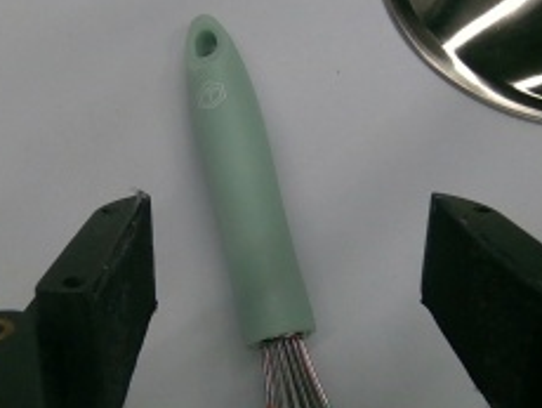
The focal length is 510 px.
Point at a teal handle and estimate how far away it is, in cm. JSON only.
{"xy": [229, 126], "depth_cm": 17.0}
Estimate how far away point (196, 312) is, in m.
0.170
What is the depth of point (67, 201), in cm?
18.3
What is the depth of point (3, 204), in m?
0.182
